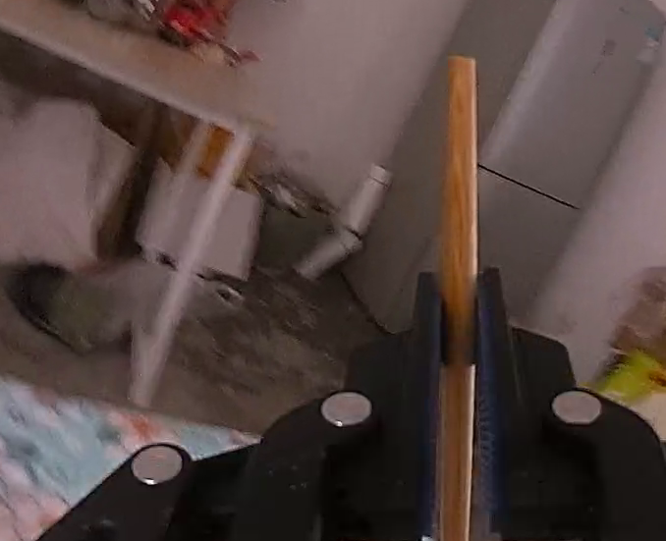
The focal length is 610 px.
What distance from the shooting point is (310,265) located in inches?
94.44

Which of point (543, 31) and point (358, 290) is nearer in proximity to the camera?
point (543, 31)

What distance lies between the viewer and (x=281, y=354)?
1.826 metres

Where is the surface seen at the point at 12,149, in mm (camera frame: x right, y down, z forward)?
(-825, -257, 1359)

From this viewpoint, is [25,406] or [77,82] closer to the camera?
[25,406]

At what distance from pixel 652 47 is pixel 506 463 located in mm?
2425

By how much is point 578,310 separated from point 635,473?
2.372m

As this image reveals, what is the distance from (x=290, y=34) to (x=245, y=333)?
1.126 m

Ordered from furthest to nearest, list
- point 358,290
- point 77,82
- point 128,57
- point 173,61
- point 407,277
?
point 358,290
point 407,277
point 77,82
point 173,61
point 128,57

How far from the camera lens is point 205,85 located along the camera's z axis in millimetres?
1155

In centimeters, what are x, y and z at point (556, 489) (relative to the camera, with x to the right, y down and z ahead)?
(2.8, 3.0, 7.3)

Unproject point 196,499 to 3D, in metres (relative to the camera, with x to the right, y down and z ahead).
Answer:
(-0.020, 0.032, 0.078)

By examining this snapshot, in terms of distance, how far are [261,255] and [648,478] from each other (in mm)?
2174

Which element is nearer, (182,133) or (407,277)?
(182,133)

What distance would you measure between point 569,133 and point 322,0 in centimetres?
107.0

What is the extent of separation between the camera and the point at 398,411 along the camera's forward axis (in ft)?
0.290

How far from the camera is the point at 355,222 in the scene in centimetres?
245.2

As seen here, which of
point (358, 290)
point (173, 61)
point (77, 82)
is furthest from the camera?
point (358, 290)

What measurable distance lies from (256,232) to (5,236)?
3.062ft

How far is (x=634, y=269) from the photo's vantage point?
205.0cm

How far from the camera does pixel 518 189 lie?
2109 millimetres

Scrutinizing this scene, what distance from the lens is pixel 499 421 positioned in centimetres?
8.3

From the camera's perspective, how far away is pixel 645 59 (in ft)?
6.595
